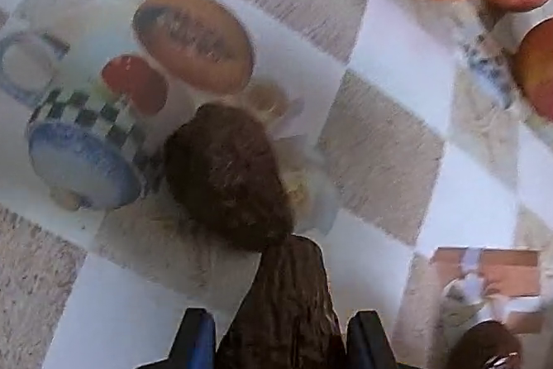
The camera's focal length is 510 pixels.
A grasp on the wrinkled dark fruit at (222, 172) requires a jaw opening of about 3.6 centimetres.
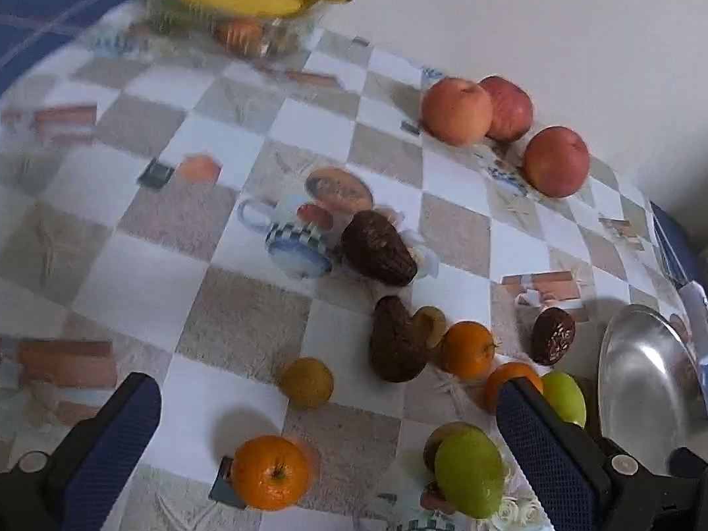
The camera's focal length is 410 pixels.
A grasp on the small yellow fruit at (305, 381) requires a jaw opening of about 2.5 centimetres.
